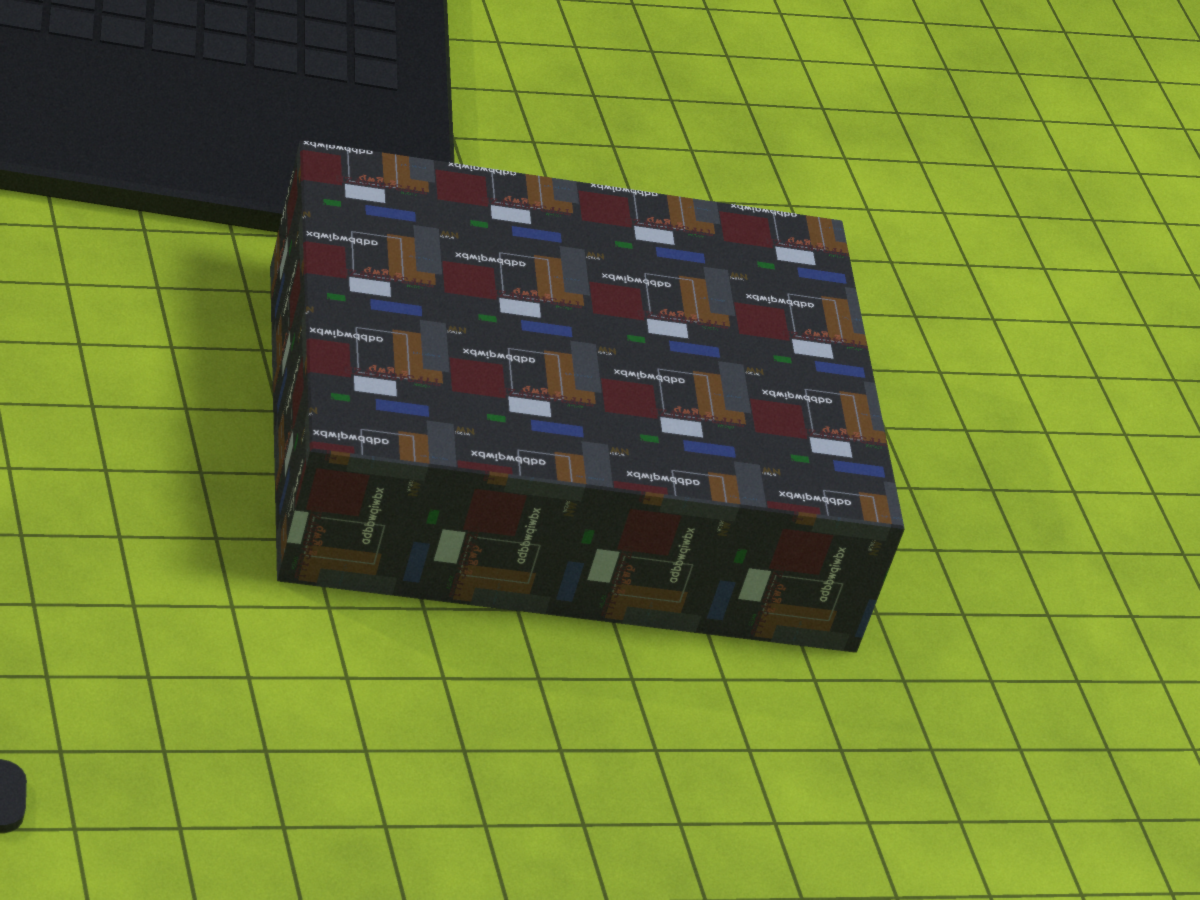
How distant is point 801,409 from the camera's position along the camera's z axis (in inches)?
50.86

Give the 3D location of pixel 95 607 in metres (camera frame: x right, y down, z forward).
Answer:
(-0.158, 0.049, 1.225)

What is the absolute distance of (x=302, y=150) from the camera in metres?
1.335

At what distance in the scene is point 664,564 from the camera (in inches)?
49.64

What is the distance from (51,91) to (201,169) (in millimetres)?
64

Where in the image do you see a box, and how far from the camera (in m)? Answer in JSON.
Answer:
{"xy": [574, 402], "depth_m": 1.266}

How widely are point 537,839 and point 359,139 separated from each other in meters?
0.335

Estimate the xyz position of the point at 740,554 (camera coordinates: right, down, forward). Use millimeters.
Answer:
(45, 34, 1260)

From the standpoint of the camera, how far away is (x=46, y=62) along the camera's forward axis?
1415mm

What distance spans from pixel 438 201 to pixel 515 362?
0.084m

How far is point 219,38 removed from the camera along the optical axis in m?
1.451

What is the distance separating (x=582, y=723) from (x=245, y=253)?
0.242m

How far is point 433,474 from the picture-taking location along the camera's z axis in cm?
122.8

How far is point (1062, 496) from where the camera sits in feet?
4.544

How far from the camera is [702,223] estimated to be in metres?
1.358

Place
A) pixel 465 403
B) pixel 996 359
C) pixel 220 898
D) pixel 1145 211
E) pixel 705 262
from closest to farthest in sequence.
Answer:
pixel 220 898 → pixel 465 403 → pixel 705 262 → pixel 996 359 → pixel 1145 211

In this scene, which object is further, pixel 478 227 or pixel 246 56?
pixel 246 56

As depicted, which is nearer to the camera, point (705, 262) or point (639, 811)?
point (639, 811)
